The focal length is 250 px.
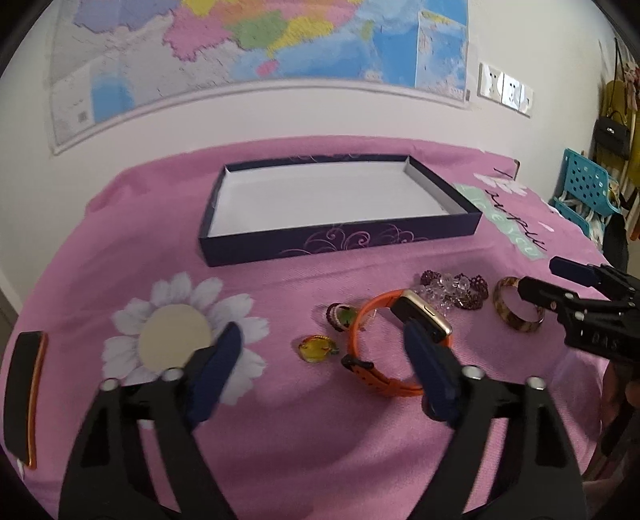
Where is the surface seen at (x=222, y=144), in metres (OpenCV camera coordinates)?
(-0.179, -0.206, 0.386)

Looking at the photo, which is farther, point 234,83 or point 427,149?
point 427,149

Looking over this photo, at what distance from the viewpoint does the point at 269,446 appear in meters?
0.102

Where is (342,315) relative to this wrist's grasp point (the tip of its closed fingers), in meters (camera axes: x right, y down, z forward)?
(0.014, 0.005, 0.035)

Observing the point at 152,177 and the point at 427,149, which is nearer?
the point at 152,177

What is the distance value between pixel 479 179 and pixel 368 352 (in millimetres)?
455

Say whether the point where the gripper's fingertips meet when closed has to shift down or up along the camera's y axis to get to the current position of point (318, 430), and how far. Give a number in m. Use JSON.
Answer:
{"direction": "down", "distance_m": 0.060}

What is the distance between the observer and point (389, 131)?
1.430 ft

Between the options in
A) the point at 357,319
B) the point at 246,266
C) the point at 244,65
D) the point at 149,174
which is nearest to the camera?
the point at 357,319

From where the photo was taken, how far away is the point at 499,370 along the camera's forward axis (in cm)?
13.1

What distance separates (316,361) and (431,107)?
52.0 cm

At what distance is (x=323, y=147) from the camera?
0.411 m

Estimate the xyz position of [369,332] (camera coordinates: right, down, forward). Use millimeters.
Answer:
(33, 52, 165)

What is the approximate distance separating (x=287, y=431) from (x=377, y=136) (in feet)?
1.601

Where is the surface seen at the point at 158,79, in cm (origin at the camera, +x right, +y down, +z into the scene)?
(-28.5, -31.2, 27.1)

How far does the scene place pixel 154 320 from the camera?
0.159 metres

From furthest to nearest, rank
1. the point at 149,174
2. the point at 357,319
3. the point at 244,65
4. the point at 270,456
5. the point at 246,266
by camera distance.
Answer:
the point at 149,174 → the point at 244,65 → the point at 246,266 → the point at 357,319 → the point at 270,456

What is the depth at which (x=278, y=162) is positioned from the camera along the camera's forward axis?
0.343m

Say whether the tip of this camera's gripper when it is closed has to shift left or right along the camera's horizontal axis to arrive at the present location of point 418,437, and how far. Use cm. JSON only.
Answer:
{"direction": "right", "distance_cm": 5.5}

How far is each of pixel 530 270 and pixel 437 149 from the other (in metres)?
0.347

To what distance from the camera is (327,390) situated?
131 millimetres

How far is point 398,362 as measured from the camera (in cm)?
14.5

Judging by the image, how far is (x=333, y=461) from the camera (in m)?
0.097

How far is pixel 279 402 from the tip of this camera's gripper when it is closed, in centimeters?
5.5

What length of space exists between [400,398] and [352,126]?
44.3cm

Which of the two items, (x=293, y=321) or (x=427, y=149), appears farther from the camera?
(x=427, y=149)

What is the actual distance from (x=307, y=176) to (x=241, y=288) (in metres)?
0.221
